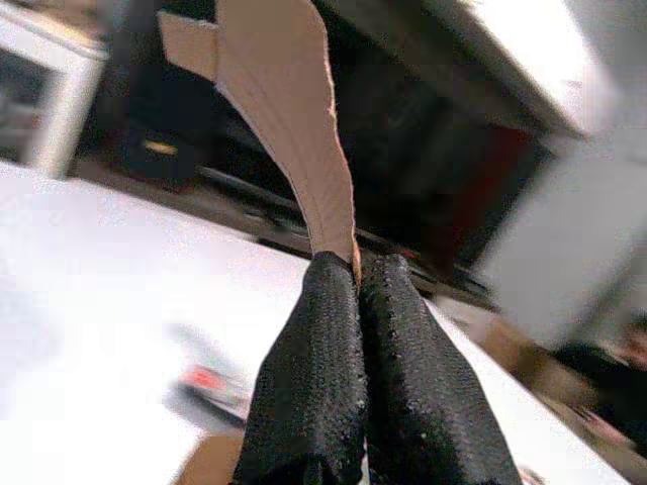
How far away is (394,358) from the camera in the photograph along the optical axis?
6.3 cm

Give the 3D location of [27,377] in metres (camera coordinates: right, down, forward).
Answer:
(-0.215, 0.102, 0.298)

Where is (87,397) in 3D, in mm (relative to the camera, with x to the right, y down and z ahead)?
(-177, 120, 307)

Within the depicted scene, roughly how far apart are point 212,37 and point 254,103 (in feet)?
0.10

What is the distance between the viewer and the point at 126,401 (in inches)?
12.69

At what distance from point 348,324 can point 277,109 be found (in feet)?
0.23

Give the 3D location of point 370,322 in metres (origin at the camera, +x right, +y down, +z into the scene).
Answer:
(0.008, 0.015, 0.072)

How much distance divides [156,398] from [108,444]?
6.0 centimetres

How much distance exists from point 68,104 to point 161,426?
91.8 cm

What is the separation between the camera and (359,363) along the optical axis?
0.205ft

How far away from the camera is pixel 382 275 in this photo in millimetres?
85

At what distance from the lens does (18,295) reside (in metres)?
0.37

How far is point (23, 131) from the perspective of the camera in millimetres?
927

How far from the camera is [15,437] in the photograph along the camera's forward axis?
255 mm

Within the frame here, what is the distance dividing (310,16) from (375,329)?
76 mm

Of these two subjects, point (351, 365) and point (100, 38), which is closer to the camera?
point (351, 365)

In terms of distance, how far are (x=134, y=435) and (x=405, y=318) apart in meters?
0.30

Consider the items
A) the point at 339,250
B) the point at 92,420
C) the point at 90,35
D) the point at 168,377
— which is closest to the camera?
the point at 339,250

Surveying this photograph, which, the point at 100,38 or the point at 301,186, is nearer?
the point at 301,186

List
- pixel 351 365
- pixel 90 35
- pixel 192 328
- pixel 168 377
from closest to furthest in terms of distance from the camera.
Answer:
pixel 351 365, pixel 168 377, pixel 192 328, pixel 90 35

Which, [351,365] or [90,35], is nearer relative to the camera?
[351,365]

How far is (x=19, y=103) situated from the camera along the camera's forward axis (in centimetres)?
91.1

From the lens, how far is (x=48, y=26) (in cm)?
87.9
